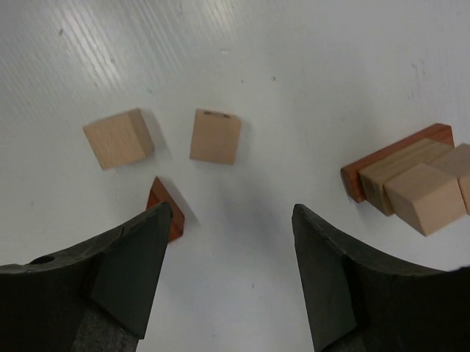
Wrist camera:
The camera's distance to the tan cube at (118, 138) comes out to 17.9 cm.
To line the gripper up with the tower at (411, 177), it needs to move 11.7 cm to the right.
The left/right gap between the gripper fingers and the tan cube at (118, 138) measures 7.1 cm to the left.
